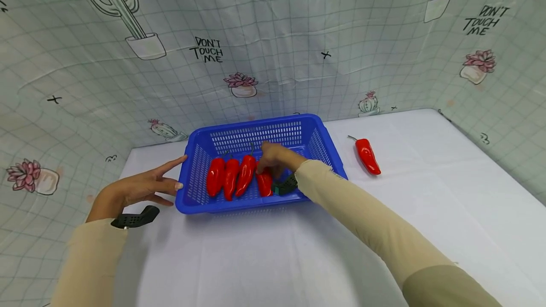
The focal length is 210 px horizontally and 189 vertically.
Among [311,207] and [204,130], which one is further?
[204,130]

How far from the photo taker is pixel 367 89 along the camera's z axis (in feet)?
1.901

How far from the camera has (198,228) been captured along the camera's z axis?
47.5cm

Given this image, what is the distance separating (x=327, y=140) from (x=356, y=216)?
23.8 centimetres

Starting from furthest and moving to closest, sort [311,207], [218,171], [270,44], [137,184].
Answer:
[218,171] > [311,207] > [270,44] > [137,184]

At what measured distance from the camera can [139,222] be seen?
362 mm

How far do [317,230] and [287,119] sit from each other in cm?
31.8

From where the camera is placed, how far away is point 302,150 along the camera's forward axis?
61.0 centimetres

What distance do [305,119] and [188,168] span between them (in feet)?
1.070

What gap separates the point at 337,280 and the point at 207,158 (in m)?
0.427

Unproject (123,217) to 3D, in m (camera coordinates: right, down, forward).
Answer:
(-0.253, 0.122, 0.359)

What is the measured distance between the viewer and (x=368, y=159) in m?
0.536

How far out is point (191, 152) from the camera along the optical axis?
1.656 feet

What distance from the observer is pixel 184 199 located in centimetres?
42.4

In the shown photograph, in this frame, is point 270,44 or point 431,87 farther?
point 431,87

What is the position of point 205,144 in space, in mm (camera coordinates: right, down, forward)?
(-176, -29, 563)

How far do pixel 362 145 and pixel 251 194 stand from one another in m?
0.333

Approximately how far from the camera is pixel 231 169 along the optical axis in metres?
0.540

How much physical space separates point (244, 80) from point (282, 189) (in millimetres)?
313

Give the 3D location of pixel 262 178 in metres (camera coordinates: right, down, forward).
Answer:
(-0.019, 0.068, 0.510)

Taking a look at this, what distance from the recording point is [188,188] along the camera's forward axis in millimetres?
448

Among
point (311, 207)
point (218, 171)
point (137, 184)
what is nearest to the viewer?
point (137, 184)

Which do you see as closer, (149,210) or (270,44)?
(149,210)
